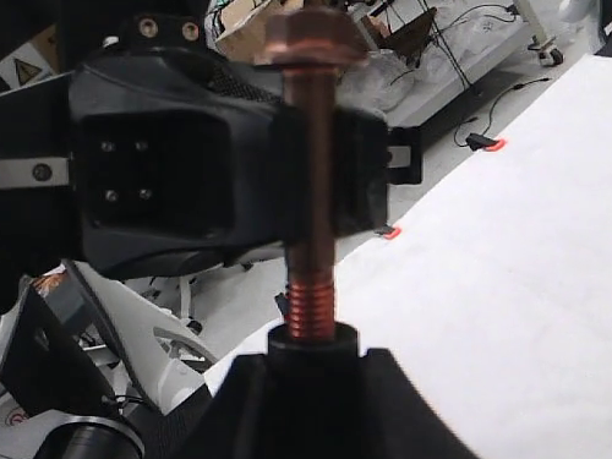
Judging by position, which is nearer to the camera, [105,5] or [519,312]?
[105,5]

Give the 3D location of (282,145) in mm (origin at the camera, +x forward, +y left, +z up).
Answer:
(103, 4, 15)

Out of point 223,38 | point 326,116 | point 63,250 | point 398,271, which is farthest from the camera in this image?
point 223,38

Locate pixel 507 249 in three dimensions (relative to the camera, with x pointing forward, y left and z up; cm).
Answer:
(54.6, -18.3, -1.8)

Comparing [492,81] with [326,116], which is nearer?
[326,116]

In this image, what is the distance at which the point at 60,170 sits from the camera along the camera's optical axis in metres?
0.18

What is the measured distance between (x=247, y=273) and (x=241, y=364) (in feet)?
8.30

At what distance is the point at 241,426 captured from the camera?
0.09 metres

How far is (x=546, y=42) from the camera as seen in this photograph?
2.27 metres

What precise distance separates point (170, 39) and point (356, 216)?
11.6 centimetres

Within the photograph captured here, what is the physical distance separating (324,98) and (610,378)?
36.6 cm

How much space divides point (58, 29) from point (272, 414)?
16.4 centimetres

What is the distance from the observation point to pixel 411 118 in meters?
2.27

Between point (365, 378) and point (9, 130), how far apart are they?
13.5 cm

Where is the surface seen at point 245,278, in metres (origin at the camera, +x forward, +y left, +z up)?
(2.598, 0.261, -0.211)

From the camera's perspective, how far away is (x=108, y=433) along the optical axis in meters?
0.41

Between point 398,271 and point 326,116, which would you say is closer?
point 326,116

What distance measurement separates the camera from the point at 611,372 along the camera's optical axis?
39.2 centimetres

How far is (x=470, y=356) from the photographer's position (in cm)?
47.5

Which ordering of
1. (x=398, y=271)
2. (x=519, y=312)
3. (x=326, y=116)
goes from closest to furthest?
(x=326, y=116)
(x=519, y=312)
(x=398, y=271)

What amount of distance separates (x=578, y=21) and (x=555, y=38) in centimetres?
112.4

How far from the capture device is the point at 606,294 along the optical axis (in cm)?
44.1

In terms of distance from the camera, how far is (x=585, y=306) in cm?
44.5
